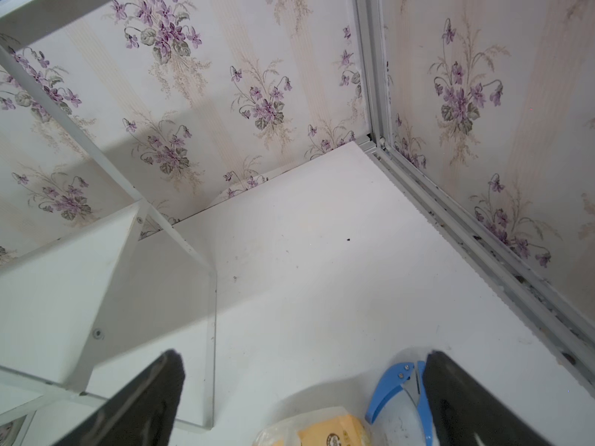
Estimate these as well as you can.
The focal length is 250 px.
Q1. what depth is the point at (536, 34) at
Use meters. Round it.
A1. 0.22 meters.

Q2. Guess how far the point at (200, 266) is from the lens. Use meters. Round it.
A2. 0.40 meters.

Q3. Is it the point at (159, 187) or the point at (113, 259) that's farther from the camera?
A3. The point at (159, 187).

